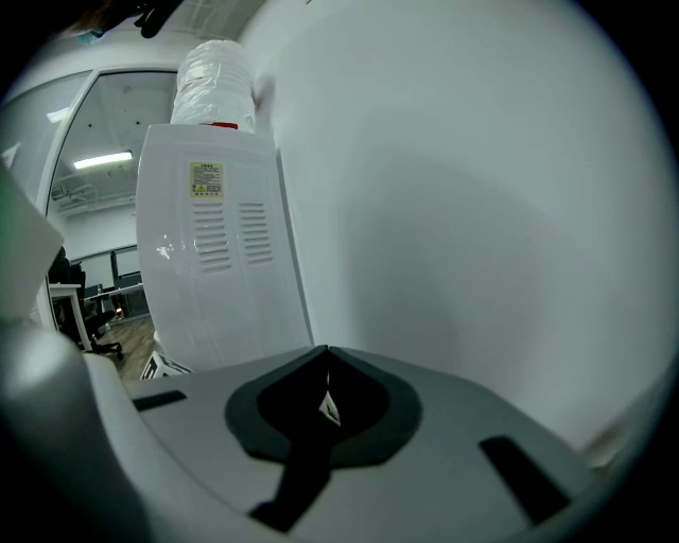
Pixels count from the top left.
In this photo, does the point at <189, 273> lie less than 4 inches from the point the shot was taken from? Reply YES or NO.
NO.

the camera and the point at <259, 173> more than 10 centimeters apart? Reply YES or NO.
YES.

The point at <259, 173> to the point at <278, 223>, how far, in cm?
10.8

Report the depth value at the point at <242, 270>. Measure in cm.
25.6

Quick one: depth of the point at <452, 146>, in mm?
112

